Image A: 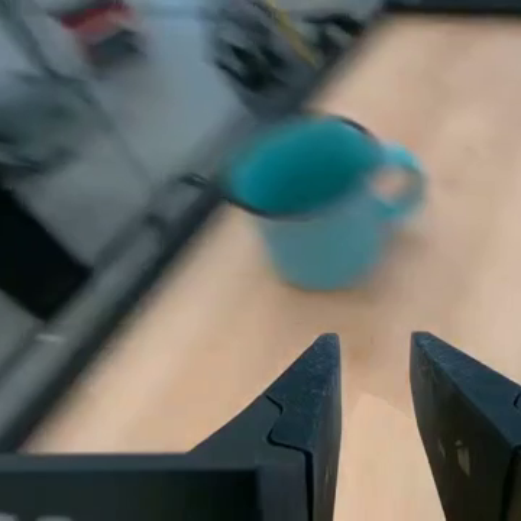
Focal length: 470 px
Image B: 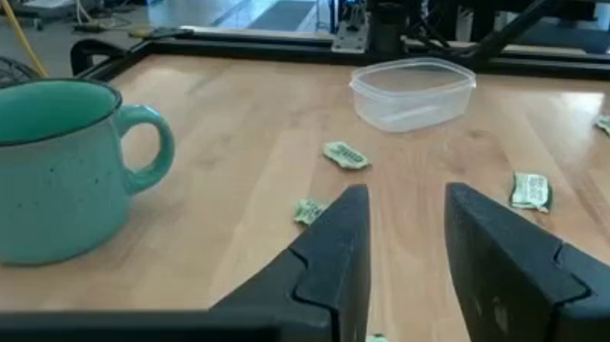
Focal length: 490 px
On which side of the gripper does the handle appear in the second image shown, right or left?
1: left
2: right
1
